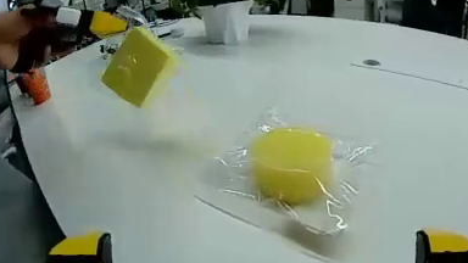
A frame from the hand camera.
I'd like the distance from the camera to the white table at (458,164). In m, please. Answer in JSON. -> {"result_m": 0.242}
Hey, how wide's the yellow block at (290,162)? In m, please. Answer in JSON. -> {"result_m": 0.073}
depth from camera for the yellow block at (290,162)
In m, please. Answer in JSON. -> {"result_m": 0.226}
